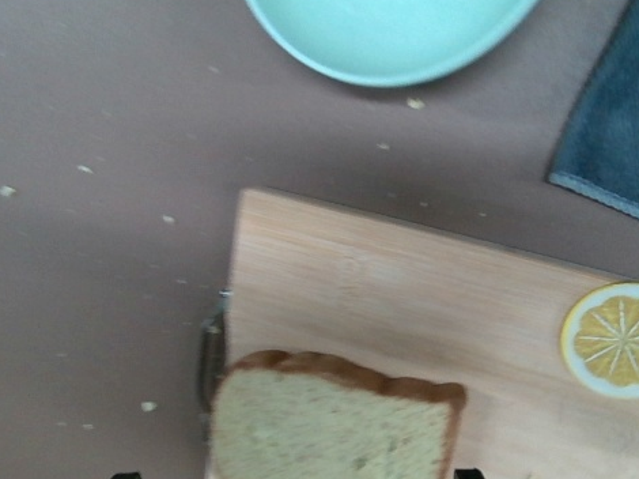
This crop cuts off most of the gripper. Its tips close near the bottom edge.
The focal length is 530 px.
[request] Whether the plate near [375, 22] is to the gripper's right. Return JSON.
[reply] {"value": true}
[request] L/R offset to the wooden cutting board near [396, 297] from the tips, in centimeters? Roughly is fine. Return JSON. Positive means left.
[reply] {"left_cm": -4}
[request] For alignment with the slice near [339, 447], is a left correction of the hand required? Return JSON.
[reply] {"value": false}
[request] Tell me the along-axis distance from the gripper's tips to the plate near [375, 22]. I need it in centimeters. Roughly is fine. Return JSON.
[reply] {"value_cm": 9}
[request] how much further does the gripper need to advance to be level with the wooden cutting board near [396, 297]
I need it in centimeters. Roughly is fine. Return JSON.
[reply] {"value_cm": 12}
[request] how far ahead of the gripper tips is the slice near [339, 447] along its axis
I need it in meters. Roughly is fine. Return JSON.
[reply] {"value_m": 0.13}
